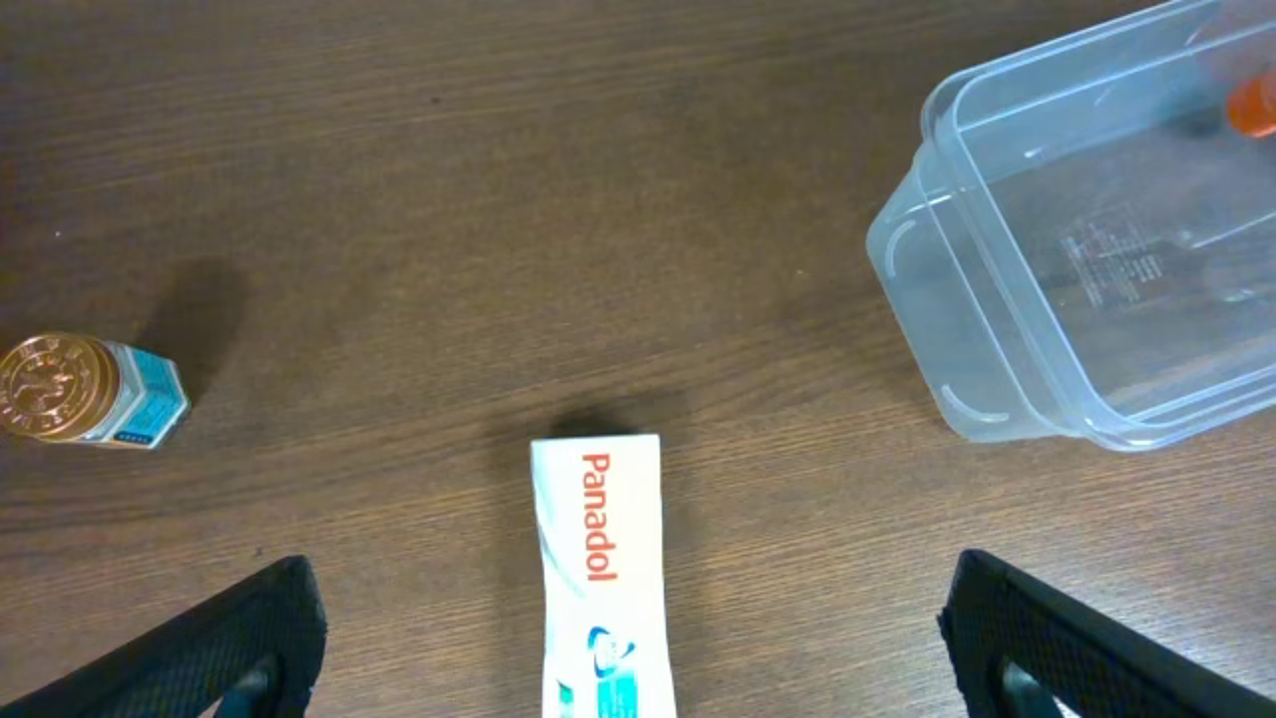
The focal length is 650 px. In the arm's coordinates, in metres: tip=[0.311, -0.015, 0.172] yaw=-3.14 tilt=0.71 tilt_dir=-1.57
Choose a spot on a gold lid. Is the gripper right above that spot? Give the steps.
Gold lid: pixel (60, 371)
Spot straight below the gripper: (637, 554)
Offset right in the picture: about -0.208 m
Offset up in the picture: about 0.061 m
Picture right, in the arm's axes = (cos(yaw), sin(yaw)) = (cos(-3.14), sin(-3.14)) = (-1.000, -0.002)
Picture up, in the arm's axes = (-sin(yaw), cos(yaw)) = (0.002, -1.000)
Move = offset right * picture right + offset up * picture up = -0.208 * (-1.000, -0.002) + 0.061 * (0.002, -1.000) = (0.208, -0.061) m
New position = tip + move = (0.311, -0.015) + (0.208, -0.061) = (0.519, -0.076) m
Distance to move = sqrt(0.208^2 + (-0.061)^2) = 0.217 m
Lined up (within 0.02 m)? 0.217 >= 0.02, so no
